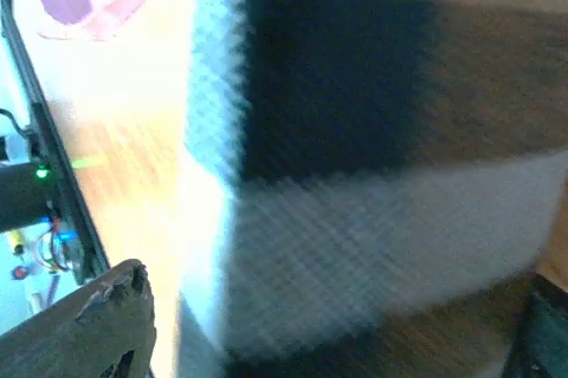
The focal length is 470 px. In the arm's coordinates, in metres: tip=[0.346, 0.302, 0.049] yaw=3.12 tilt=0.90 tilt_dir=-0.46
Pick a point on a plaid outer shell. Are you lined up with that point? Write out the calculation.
Plaid outer shell: at (388, 136)
Where the gripper would land if lowered vertically: (438, 231)
Error right in the image ≈ 0.029 m, after correcting for the viewing angle (in raw pixels, the point is left of the landing spot)
Error up in the image ≈ 0.036 m
Image right, in the arm's axes = (cos(yaw), sin(yaw)) = (cos(3.12), sin(3.12)) = (-1.000, 0.022)
Image up, in the arm's axes = (-sin(yaw), cos(yaw)) = (-0.022, -1.000)
Move = error right × image right + error up × image up = 0.029 × (-1.000, 0.022) + 0.036 × (-0.022, -1.000) = (-0.030, -0.035) m
Target = tip + move = (0.346, 0.302) + (-0.030, -0.035) = (0.316, 0.267) m
Distance to move = √((-0.030)² + (-0.035)²) = 0.046 m
Lined up (within 0.02 m)? 0.046 ≥ 0.02, so no
